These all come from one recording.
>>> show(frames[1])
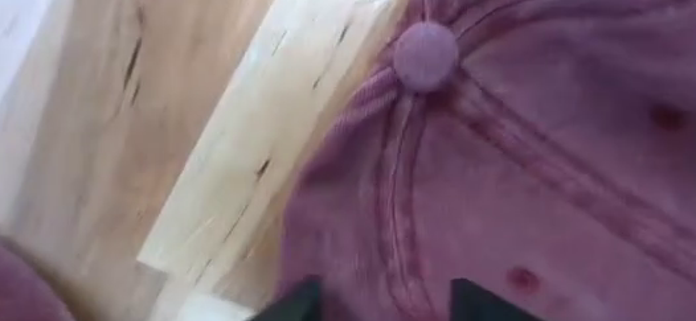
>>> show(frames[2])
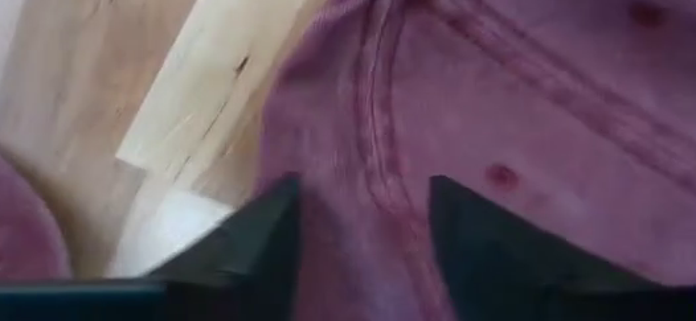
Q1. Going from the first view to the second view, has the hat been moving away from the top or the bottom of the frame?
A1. The bottom.

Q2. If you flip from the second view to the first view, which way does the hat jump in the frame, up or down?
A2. Down.

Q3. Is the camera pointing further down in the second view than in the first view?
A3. Yes.

